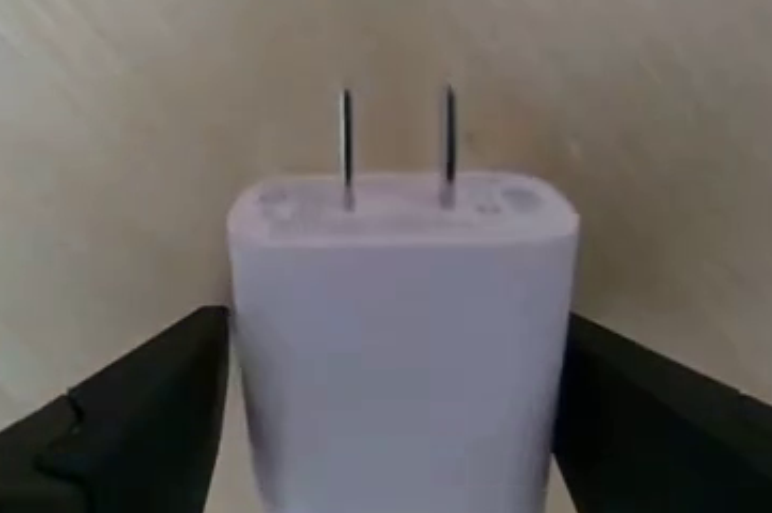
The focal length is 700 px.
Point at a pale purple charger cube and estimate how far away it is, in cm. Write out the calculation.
Pixel: (405, 351)
Edges: (234, 314), (567, 314)
Apparent size = 567 − 234 = 333 px
Physical size ≈ 4.1 cm
Depth = focal length × physical size ÷ apparent size = 700 × 4.1 ÷ 333 = 8.6 cm
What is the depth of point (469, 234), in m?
0.081
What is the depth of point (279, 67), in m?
0.098
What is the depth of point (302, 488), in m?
0.091
